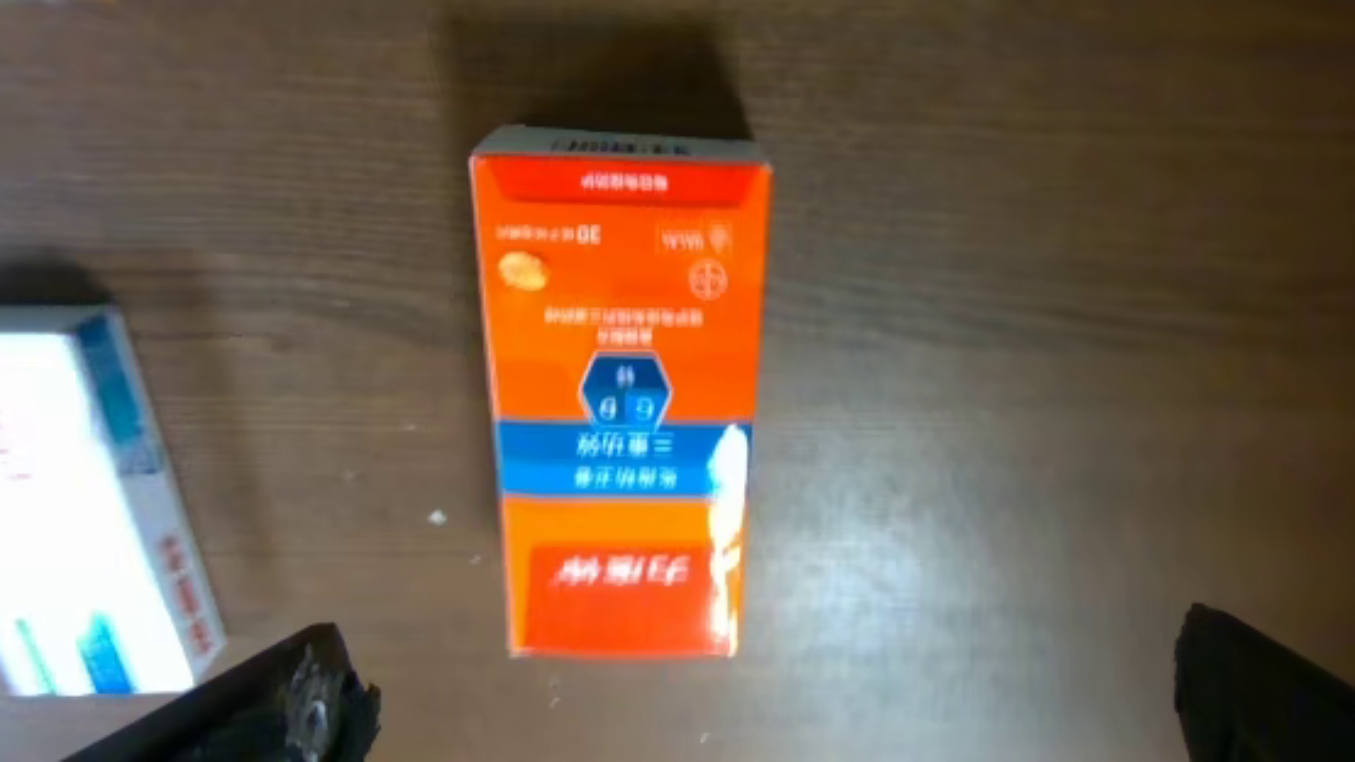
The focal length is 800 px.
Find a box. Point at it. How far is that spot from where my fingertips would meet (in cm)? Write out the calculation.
Where the fingertips would meet: pixel (730, 669), depth ≈ 9.5 cm
Box: pixel (618, 218), depth ≈ 18.2 cm
Ahead = object depth − fingertip depth = 18.2 − 9.5 = 8.7 cm
Right of the fingertips ≈ -2.6 cm
Down from the fingertips ≈ -7.1 cm
Distance = √(ahead² + right² + down²) = √(8.7² + (-2.6)² + (-7.1)²) = 11.5 cm
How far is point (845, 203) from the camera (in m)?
0.22
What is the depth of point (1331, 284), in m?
0.24
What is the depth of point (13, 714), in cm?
27.4
